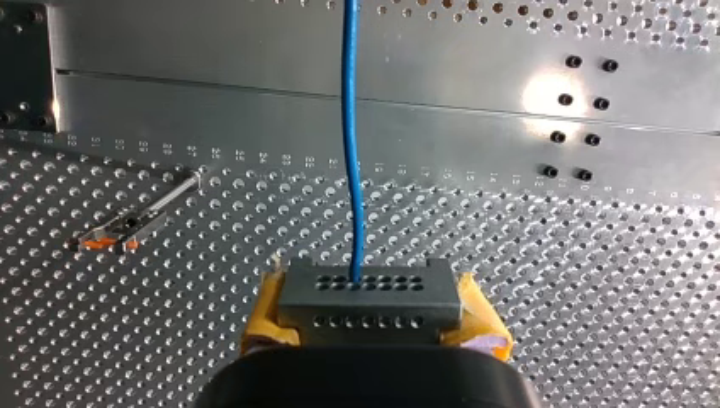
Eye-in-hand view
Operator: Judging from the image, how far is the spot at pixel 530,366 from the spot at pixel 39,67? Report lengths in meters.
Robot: 0.507m
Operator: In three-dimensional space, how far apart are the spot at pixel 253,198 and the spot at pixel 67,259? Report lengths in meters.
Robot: 0.180m
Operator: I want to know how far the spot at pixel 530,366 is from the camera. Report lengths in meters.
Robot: 0.502m
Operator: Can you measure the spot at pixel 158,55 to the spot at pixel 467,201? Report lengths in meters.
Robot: 0.285m
